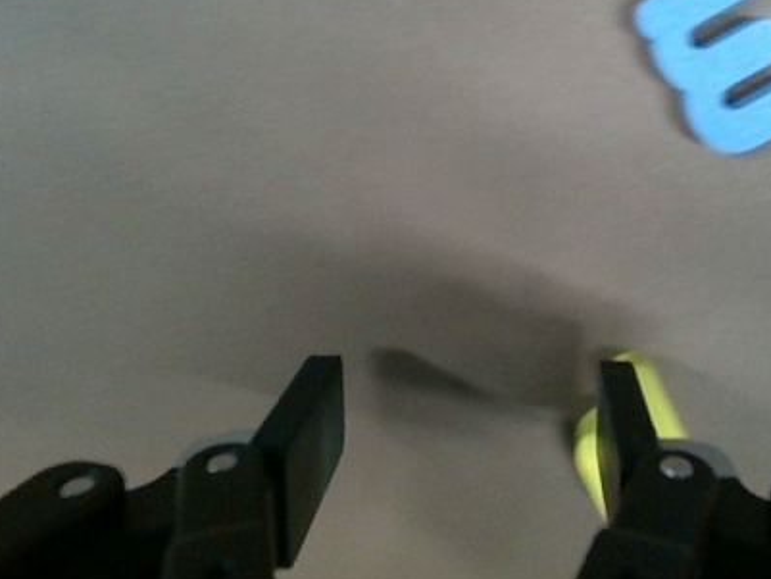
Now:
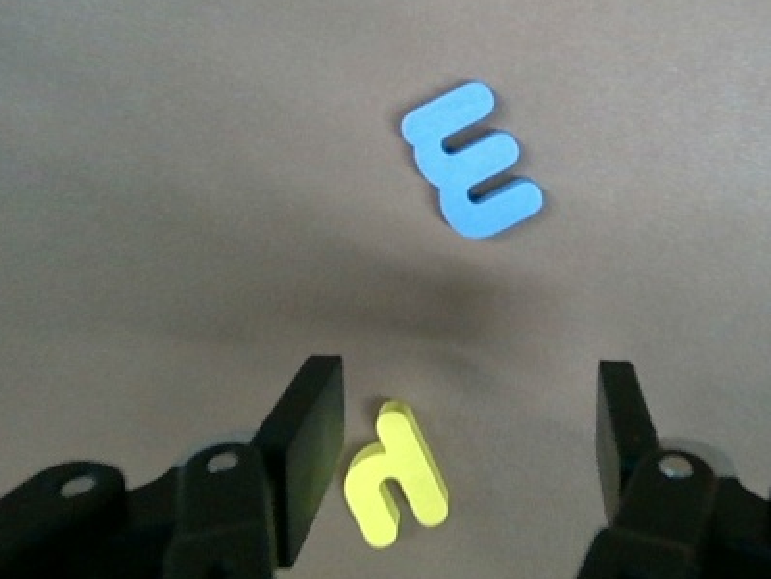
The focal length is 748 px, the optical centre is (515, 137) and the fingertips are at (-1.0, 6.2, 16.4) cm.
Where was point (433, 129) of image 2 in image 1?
[676, 18]
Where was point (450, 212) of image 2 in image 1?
[699, 121]
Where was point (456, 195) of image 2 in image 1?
[706, 99]
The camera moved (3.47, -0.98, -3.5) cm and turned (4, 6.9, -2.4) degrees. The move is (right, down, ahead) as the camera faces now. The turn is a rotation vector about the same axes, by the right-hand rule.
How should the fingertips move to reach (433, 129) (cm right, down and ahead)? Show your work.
Same point in image 1: (676, 18)
Lens distortion: small
Without the rotation = (676, 18) rotated by (-4, -6.9, 2.4) degrees = (586, 78)
Parallax in x = 586 - 433 = 153 px
Pixels from centre = 586 - 515 = 71 px
Depth = (focal length * move right - pixels from centre * move ahead) / parallax = (748 * 3.47 - 71 * (-3.5)) / 153 = (2595.56 - (-248.5)) / 153 = 2844.06 / 153 = 18.6 cm
Right of the camera = (x - centre x) * depth / focal length = (433 - 515) * 18.6 / 748 = -2.0 cm
Down from the camera = (y - centre y) * depth / focal length = (129 - 137) * 18.6 / 748 = -0.2 cm
From the fingertips = (right, down, depth) - fingertips = (-2.0, -0.2, 18.6) - (-1.0, 6.2, 16.4) = (-1.0, -6.4, 2.2) cm
If I closed now, would that point be between the fingertips? no
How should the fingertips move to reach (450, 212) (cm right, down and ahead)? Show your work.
Same point in image 1: (699, 121)
Lens distortion: small
Without the rotation = (699, 121) rotated by (-4, -6.9, 2.4) degrees = (605, 179)
Parallax in x = 605 - 450 = 155 px
Pixels from centre = 605 - 515 = 90 px
Depth = (focal length * move right - pixels from centre * move ahead) / parallax = (748 * 3.47 - 90 * (-3.5)) / 155 = (2595.56 - (-315)) / 155 = 2910.56 / 155 = 18.8 cm
Right of the camera = (x - centre x) * depth / focal length = (450 - 515) * 18.8 / 748 = -1.6 cm
Down from the camera = (y - centre y) * depth / focal length = (212 - 137) * 18.8 / 748 = 1.9 cm
From the fingertips = (right, down, depth) - fingertips = (-1.6, 1.9, 18.8) - (-1.0, 6.2, 16.4) = (-0.6, -4.3, 2.4) cm
If I closed now, would that point be between the fingertips? no
